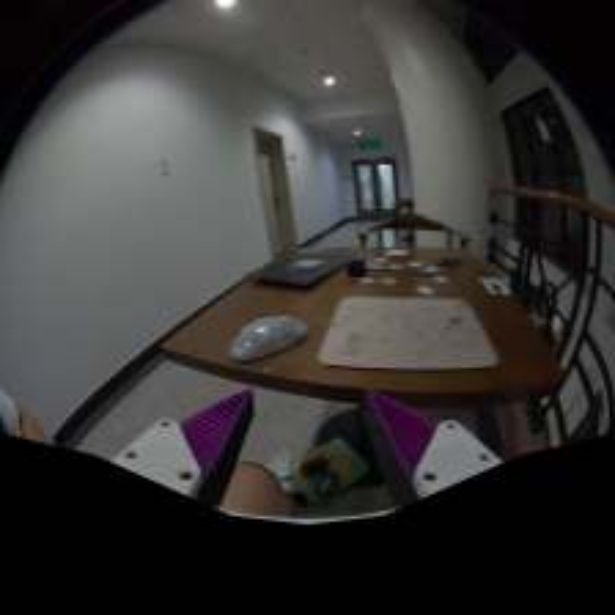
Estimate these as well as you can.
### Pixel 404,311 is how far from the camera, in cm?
Approx. 38.8 centimeters

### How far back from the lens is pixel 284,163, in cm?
Approx. 332.5 centimeters

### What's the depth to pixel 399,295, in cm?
Approx. 44.8 centimeters

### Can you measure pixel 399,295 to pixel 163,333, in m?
Approx. 1.951 meters

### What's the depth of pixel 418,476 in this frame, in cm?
Approx. 6.3 centimeters

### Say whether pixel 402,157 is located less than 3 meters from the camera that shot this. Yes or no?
No

